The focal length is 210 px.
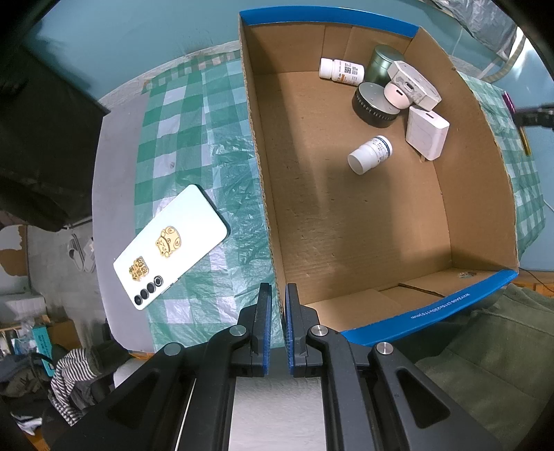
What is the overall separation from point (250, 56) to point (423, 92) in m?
0.20

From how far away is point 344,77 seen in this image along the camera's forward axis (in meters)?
0.21

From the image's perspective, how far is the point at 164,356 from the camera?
0.06 metres

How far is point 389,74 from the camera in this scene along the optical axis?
0.16 meters

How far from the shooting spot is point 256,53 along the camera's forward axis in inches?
7.56

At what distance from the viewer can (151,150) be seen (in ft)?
0.77

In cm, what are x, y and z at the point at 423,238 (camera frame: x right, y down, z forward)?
(17.5, 0.6, 20.8)

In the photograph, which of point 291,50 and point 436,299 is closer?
point 436,299

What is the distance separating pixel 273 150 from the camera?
0.22 m

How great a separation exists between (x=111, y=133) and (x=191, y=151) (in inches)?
7.03

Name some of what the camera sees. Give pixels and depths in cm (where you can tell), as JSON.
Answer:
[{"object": "marbled hexagonal case", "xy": [414, 85], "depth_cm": 14.5}, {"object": "white pill bottle", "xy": [341, 71], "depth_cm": 20.2}, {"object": "green checked cloth", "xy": [194, 139], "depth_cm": 23.2}, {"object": "green tin", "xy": [383, 62]}, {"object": "dark round lid", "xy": [374, 104], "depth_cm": 18.9}, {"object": "white phone", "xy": [171, 246], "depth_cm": 21.8}]

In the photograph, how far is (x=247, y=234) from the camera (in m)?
0.22

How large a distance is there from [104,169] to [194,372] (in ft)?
1.07

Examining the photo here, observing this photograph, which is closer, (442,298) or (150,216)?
(442,298)

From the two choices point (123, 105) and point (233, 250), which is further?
point (123, 105)

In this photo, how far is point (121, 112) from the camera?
24.3cm

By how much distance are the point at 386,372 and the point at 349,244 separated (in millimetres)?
168

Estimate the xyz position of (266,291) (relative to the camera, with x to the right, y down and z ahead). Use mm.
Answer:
(-5, 31, 109)
